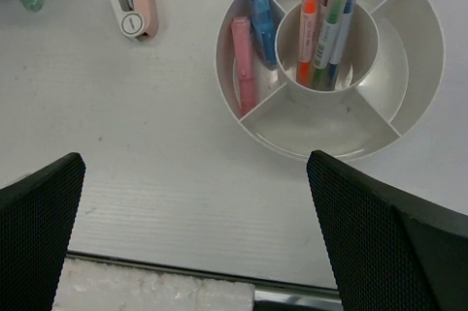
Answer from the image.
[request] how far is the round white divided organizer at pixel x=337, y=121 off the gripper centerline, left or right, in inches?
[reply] 4.5 inches to the right
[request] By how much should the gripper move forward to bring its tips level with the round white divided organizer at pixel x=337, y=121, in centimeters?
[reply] 10.6 centimeters
